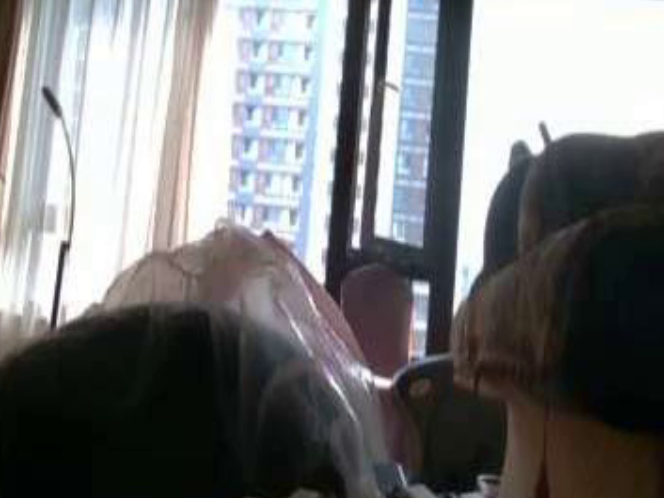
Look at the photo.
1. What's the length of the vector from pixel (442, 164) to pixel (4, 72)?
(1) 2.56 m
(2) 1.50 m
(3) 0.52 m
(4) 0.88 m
(1) 2.56 m
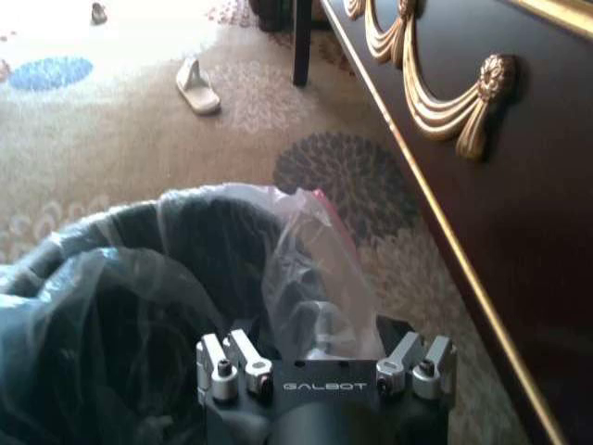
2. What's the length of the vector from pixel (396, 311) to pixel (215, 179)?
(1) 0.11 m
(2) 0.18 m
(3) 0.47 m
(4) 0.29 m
(3) 0.47 m
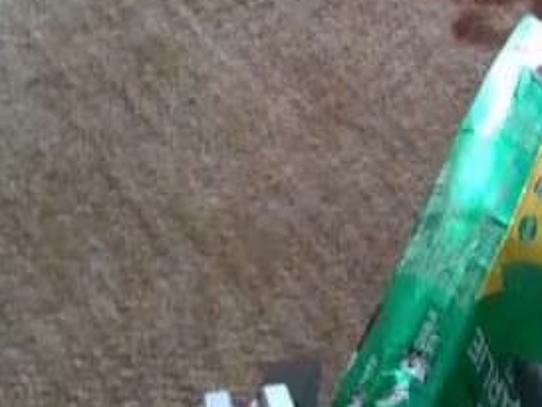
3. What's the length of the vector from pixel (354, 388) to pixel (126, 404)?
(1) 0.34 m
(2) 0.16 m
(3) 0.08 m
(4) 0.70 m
(3) 0.08 m
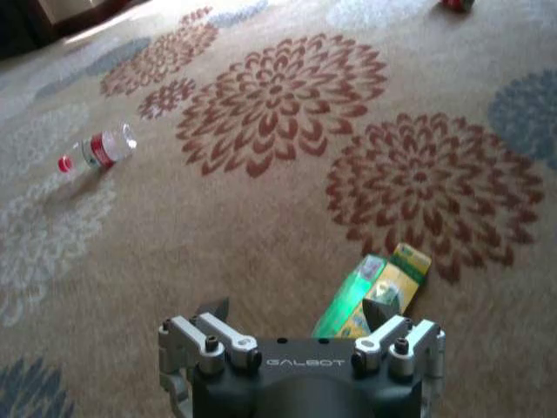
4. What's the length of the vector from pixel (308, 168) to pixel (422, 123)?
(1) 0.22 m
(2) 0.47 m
(1) 0.22 m
